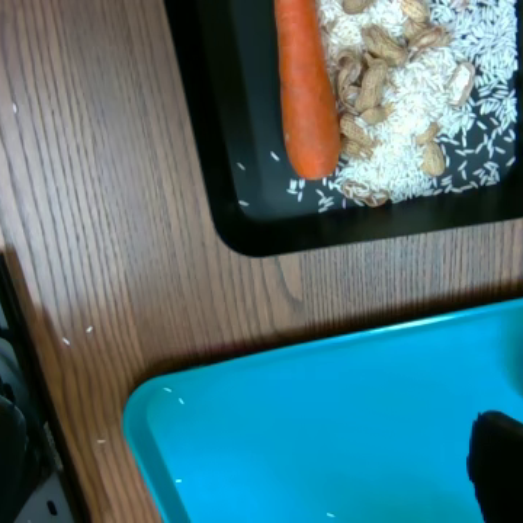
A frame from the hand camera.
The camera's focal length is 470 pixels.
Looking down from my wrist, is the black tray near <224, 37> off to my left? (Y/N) Y
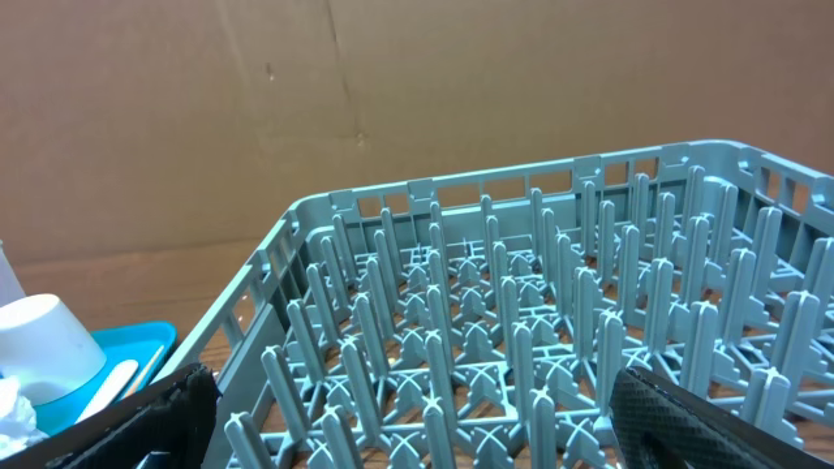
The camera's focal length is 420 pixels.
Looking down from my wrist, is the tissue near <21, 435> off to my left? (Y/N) Y
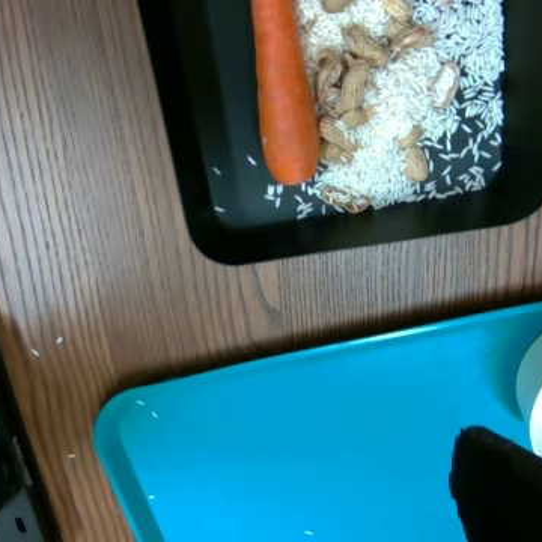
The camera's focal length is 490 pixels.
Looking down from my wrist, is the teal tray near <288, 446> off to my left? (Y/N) N
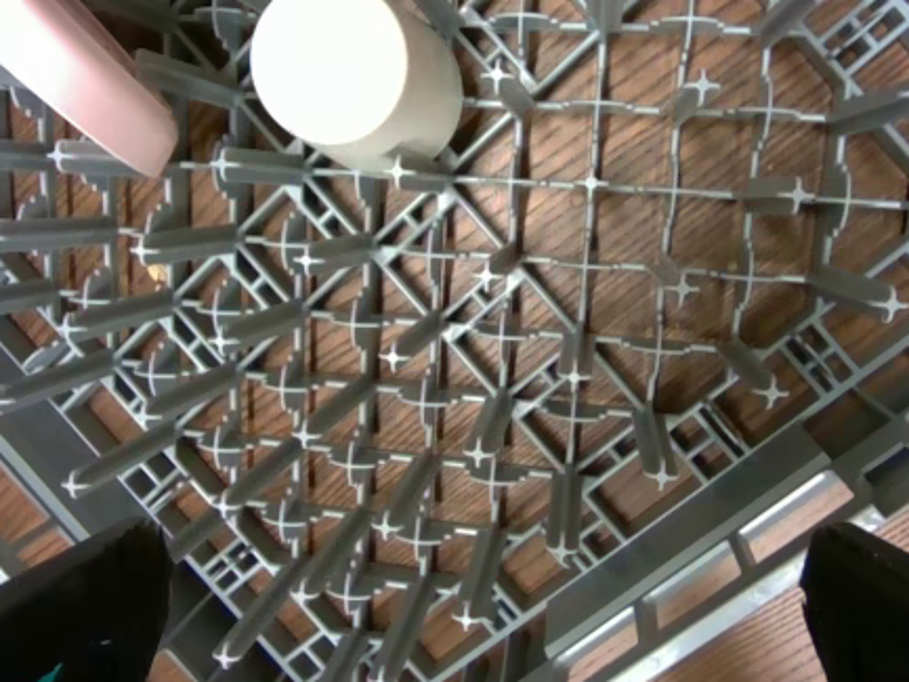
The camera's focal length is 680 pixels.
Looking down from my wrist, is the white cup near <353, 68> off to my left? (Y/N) Y
